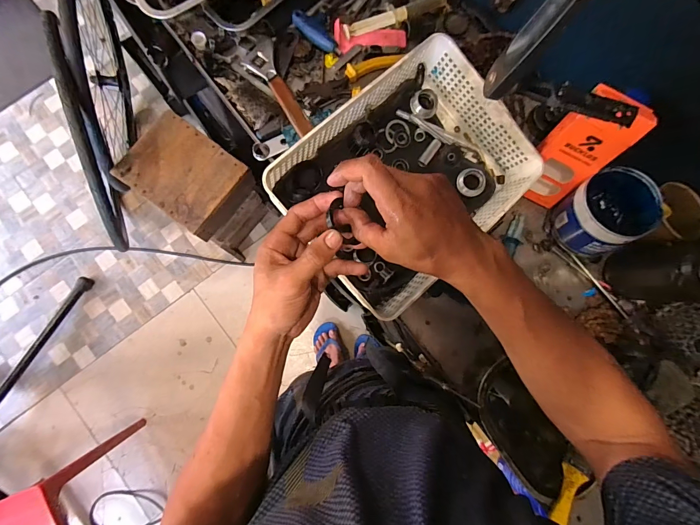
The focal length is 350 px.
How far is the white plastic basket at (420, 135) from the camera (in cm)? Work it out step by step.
Edge pixels: (282, 213), (464, 54)
True size ≈ 35.2 cm
Apparent size = √((464 - 282)² + (213 - 54)²) = 242 px
Depth = focal length · true size / apparent size = 350 · 35.2 / 242 = 50.9 cm
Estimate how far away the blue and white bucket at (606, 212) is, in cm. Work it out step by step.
Edge pixels: (556, 239), (657, 185)
True size ≈ 17.0 cm
Apparent size = √((657 - 556)² + (239 - 185)²) = 115 px
Depth = focal length · true size / apparent size = 350 · 17.0 / 115 = 51.7 cm
